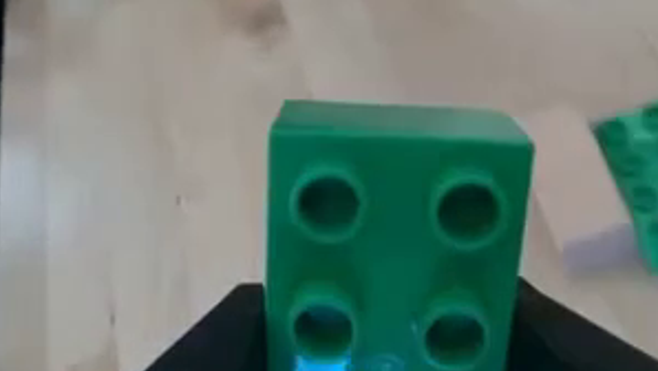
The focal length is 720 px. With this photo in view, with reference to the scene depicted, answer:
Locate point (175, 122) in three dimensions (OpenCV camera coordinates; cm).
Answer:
(-9.3, -3.8, 42.8)

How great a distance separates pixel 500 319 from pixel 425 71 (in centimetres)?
29.3

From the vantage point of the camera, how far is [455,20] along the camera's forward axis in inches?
14.74

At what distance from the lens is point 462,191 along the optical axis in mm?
82

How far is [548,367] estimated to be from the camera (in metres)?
0.08

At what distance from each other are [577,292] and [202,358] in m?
0.24

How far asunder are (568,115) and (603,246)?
56 mm

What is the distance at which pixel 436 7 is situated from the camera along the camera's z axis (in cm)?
38.4

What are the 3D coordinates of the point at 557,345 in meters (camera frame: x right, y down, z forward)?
(0.026, 0.018, 0.081)

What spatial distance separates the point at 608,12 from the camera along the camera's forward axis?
1.109ft

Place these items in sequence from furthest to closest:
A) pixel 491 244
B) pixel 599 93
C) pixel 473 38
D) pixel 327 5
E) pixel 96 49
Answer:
pixel 96 49 → pixel 327 5 → pixel 473 38 → pixel 599 93 → pixel 491 244

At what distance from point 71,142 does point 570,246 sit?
1.064 feet

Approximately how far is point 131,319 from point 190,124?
0.391 feet

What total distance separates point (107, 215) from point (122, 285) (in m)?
0.05

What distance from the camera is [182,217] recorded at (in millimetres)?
392

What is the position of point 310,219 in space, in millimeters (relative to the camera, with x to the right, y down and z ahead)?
(-2, 4, 82)

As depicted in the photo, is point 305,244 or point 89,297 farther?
point 89,297

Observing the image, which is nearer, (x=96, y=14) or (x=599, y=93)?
(x=599, y=93)

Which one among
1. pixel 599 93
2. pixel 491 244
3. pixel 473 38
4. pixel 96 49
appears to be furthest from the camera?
pixel 96 49

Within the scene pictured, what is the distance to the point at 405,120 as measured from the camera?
0.09 meters

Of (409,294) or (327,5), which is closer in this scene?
(409,294)

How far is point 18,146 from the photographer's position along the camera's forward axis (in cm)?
48.6

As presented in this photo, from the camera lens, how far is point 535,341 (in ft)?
0.28
